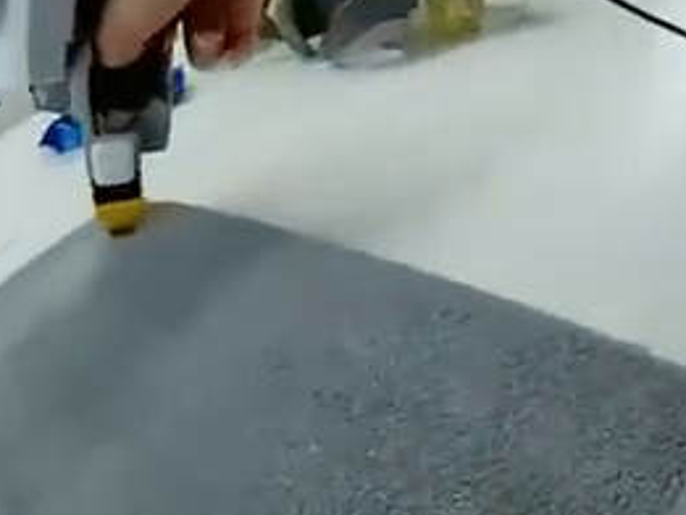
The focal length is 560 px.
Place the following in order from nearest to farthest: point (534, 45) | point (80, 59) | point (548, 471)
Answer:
point (548, 471) < point (80, 59) < point (534, 45)

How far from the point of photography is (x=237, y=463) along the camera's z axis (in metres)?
0.150

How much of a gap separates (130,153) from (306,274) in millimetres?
104

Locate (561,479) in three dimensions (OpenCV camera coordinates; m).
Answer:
(0.053, 0.054, 0.122)

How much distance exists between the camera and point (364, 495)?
13.2 cm

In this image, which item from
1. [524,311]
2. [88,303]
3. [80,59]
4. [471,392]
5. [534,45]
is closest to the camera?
[471,392]

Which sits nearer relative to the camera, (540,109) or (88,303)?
(88,303)

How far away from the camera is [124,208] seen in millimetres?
275

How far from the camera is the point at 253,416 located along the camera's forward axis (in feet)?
0.538

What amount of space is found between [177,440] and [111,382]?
0.050 meters

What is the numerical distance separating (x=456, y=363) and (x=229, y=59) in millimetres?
179

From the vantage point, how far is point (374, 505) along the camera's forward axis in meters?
0.129

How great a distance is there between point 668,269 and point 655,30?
0.535 metres

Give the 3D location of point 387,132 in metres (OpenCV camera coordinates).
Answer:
(0.026, -0.083, 0.365)

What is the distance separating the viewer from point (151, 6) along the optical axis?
7.41 inches

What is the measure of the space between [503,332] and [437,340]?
0.068 ft

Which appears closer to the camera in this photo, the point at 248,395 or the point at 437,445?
the point at 437,445

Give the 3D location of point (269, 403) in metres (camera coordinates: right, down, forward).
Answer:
(-0.024, 0.044, 0.168)

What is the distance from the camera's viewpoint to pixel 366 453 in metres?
0.144

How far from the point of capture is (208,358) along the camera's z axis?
0.192 metres

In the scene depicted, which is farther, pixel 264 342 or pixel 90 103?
pixel 90 103

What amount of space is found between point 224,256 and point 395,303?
0.090 m

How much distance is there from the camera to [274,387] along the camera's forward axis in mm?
173
